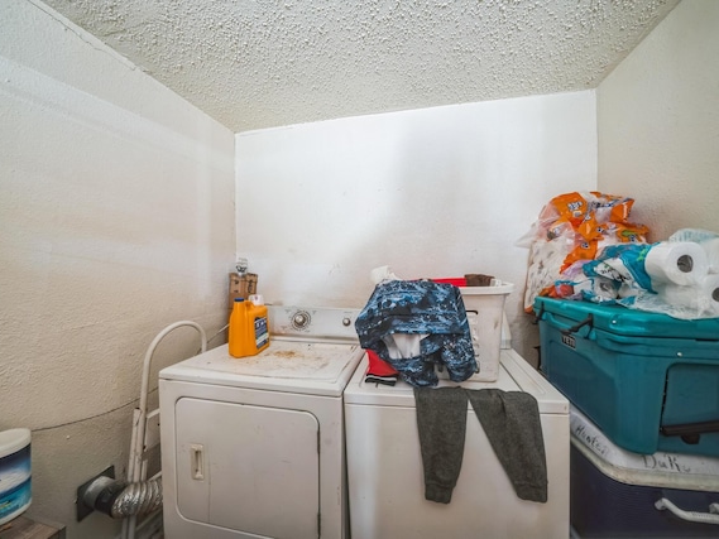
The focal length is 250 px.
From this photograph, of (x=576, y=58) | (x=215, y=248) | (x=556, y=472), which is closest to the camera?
(x=556, y=472)

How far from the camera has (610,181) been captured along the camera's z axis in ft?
4.28

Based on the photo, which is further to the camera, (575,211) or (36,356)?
(575,211)

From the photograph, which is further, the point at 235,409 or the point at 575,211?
the point at 575,211

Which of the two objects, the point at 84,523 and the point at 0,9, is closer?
the point at 0,9

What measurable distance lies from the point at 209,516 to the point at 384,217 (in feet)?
5.22

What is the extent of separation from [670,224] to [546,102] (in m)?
0.89

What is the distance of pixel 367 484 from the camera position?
32.4 inches

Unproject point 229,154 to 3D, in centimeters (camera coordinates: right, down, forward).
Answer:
(-92, -81, 173)

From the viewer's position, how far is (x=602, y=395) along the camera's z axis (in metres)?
0.85

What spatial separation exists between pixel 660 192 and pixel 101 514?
8.96 ft

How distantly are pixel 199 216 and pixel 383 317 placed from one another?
1336 millimetres

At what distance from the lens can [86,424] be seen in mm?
990

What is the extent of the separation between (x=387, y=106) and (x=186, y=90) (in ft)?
3.75

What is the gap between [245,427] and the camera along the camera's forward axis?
88cm

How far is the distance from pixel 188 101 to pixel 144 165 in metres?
0.55

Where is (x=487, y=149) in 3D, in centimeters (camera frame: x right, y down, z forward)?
(76, -72, 149)

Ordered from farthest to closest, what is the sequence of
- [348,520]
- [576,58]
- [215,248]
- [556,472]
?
[215,248]
[576,58]
[348,520]
[556,472]

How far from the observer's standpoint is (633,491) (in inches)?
30.3

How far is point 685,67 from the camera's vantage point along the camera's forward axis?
0.95 m

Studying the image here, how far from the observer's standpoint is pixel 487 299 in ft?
2.98

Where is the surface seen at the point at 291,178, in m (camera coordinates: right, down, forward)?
(-0.48, -0.63, 1.70)

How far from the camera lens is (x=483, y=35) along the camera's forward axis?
106 cm
